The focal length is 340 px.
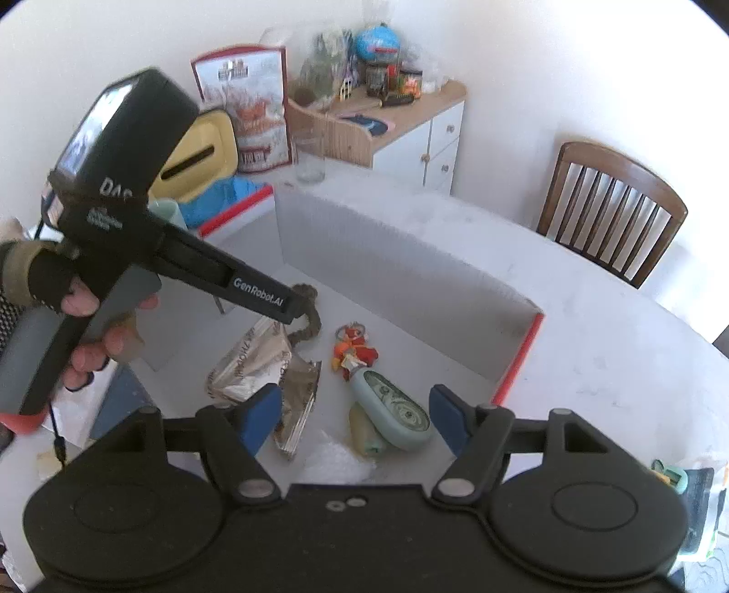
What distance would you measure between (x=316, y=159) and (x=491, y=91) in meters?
0.733

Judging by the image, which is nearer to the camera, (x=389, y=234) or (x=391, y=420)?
(x=391, y=420)

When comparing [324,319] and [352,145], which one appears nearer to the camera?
[324,319]

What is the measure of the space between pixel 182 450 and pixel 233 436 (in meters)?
0.022

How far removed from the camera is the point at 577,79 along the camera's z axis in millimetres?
641

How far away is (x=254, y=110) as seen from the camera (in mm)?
465

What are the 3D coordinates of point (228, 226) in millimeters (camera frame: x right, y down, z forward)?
(-121, -80, 297)

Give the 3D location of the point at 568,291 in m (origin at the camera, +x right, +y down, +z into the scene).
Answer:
(0.270, -0.026, 0.375)

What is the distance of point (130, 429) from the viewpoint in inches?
2.76

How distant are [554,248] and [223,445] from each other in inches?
19.30

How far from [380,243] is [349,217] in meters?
0.037

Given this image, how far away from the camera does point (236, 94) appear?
443 mm

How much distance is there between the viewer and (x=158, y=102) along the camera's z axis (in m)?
0.100

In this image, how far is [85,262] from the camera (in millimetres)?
110

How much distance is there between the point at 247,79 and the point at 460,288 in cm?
46.3

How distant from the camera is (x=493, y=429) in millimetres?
79

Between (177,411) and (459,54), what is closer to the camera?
(177,411)

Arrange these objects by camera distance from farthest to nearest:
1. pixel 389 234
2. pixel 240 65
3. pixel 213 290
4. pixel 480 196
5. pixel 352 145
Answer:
pixel 480 196 → pixel 352 145 → pixel 240 65 → pixel 389 234 → pixel 213 290

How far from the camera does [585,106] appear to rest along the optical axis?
2.247 feet

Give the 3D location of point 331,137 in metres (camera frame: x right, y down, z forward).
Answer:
(-0.047, -0.318, 0.563)

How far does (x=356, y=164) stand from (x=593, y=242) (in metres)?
0.831

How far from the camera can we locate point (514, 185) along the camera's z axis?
101.1 cm

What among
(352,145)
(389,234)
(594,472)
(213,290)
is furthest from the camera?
(352,145)
